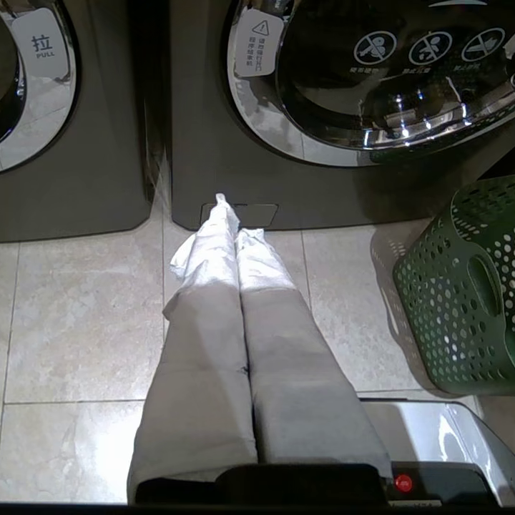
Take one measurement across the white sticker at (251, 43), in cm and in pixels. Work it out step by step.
Actual span ≈ 5.6 cm
Edge pixels: (236, 40), (278, 49)
Apparent span = √((278 − 236)² + (49 − 40)²) = 43 px
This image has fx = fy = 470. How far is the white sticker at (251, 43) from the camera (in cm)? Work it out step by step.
Distance = focal length × actual span ÷ apparent span = 470 × 5.6 ÷ 43 = 61.2 cm
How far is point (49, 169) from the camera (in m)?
0.84
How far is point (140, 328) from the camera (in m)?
1.05
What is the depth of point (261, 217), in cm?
106.1
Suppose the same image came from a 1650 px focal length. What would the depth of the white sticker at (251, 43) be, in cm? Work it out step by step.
Distance = focal length × actual span ÷ apparent span = 1650 × 5.6 ÷ 43 = 214.9 cm
